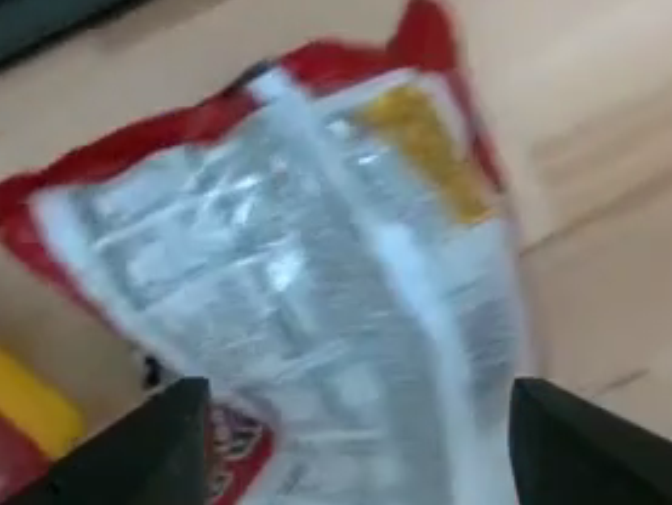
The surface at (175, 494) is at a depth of 80 mm.
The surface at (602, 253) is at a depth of 213 mm.
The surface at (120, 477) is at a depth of 72 mm.
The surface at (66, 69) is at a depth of 175 mm.
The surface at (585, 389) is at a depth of 214 mm.
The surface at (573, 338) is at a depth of 211 mm.
